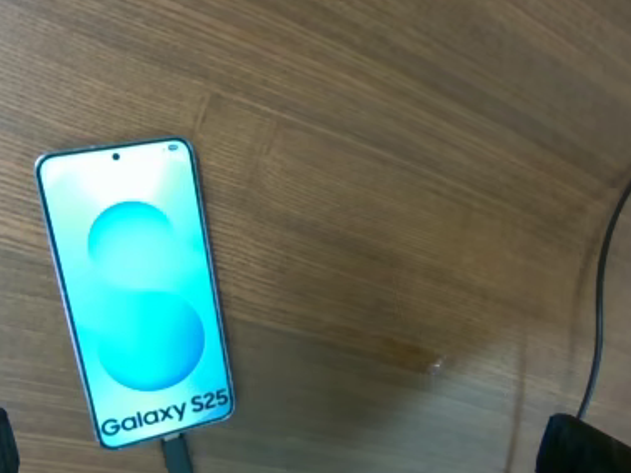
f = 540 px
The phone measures 3in across.
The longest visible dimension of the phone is 6in.
